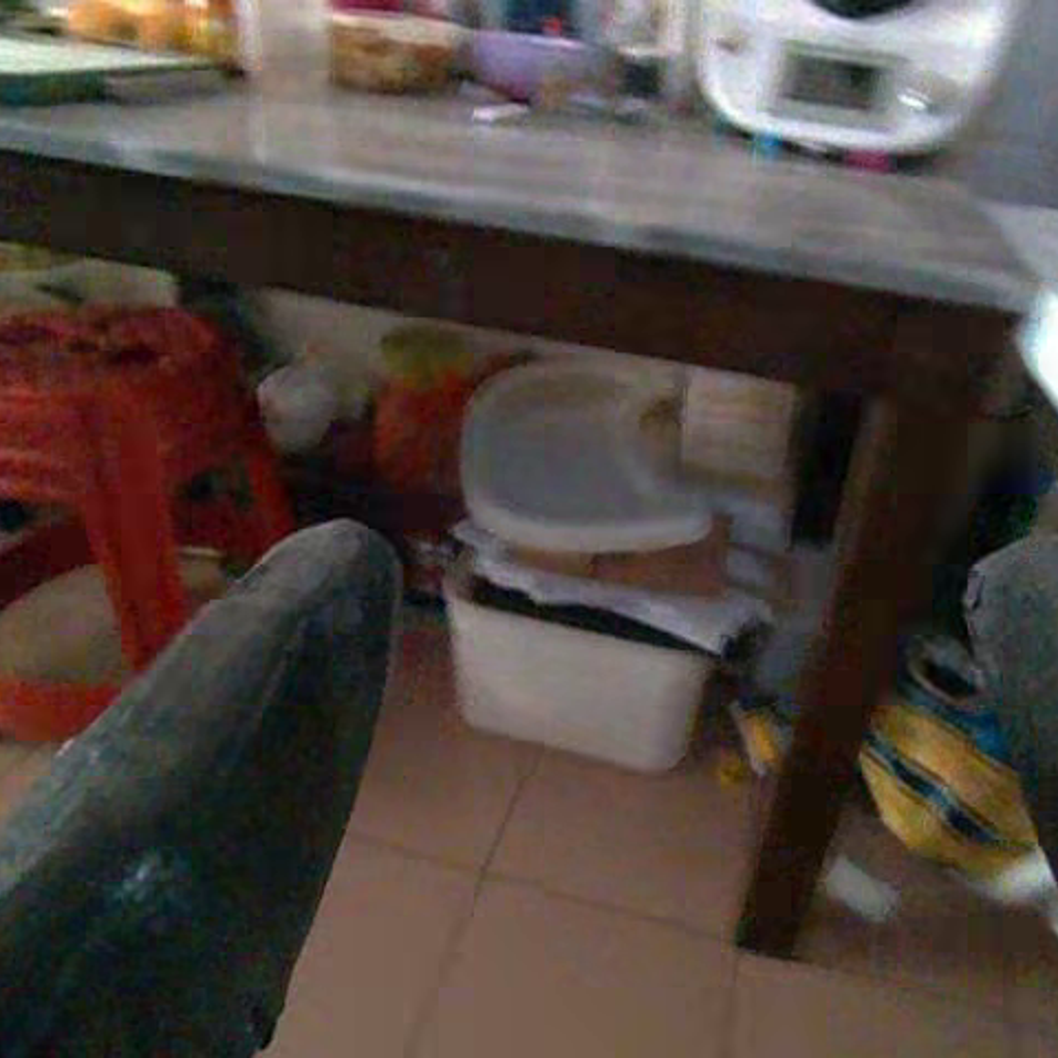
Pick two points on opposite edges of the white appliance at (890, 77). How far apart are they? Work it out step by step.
True size ≈ 26.6 cm
Edge pixels: (699, 77), (995, 77)
Size in pixels = 995 − 699 = 296 px
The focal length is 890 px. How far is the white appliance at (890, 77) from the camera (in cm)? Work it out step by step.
Distance = focal length × true size / size in pixels = 890 × 26.6 / 296 = 80.0 cm
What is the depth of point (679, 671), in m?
0.94
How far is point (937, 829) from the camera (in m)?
0.85
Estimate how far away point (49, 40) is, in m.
0.82
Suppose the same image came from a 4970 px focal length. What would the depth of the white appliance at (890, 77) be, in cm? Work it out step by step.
Distance = focal length × true size / size in pixels = 4970 × 26.6 / 296 = 446.6 cm
